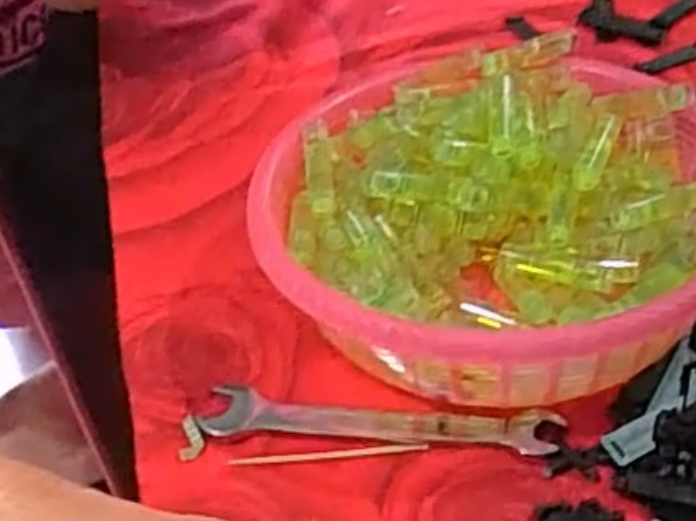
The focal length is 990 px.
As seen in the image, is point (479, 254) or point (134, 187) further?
point (134, 187)

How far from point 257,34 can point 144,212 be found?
16.1 cm

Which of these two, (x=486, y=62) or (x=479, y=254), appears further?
(x=486, y=62)

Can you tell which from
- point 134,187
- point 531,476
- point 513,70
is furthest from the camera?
point 134,187

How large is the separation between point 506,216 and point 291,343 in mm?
91

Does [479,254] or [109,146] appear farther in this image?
[109,146]

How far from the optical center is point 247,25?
0.549 metres

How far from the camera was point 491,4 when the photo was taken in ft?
1.803

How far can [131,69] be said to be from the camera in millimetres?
524

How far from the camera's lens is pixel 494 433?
1.040 feet

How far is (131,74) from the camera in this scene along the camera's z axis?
0.517 metres

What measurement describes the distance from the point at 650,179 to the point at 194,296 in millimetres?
175

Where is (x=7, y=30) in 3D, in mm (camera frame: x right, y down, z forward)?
(-223, -150, 654)

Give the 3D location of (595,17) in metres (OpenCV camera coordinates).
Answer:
(0.130, -0.127, 0.524)

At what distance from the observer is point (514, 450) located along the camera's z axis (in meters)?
0.310

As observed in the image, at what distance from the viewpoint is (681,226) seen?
13.62 inches

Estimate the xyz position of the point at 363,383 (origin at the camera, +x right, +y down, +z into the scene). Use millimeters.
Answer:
(5, 42, 336)

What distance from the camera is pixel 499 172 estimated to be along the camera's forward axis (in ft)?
1.182

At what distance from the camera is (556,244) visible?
360 mm

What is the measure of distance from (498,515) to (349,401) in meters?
0.065

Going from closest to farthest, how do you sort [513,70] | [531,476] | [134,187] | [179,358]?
[531,476], [179,358], [513,70], [134,187]

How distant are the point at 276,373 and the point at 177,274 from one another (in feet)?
0.228

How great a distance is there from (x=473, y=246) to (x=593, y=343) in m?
0.082
